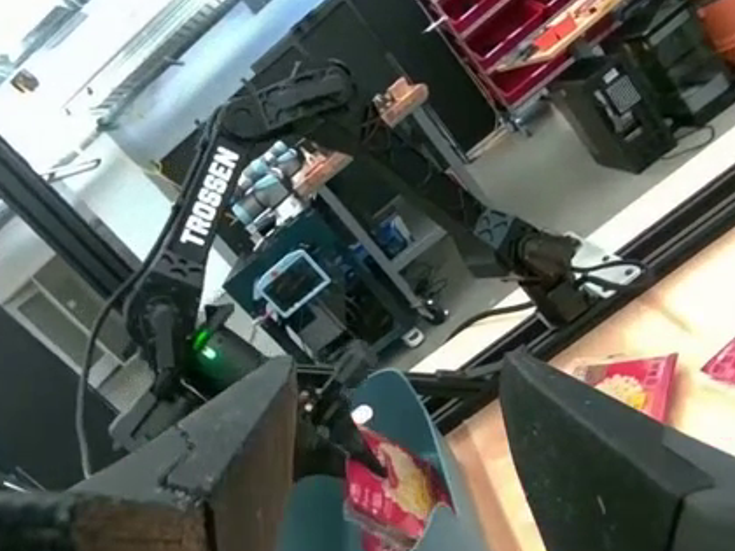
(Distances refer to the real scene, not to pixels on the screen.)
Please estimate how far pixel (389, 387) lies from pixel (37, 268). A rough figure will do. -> Looks like 14 ft.
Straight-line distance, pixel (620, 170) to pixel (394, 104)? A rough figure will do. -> approx 4 ft
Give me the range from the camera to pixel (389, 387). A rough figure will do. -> The depth is 2 ft.
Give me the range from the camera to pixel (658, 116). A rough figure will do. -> Close to 9 ft.
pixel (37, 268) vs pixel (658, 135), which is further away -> Pixel (37, 268) sits farther back.
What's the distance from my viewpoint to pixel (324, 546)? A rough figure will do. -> It's 2 ft away.
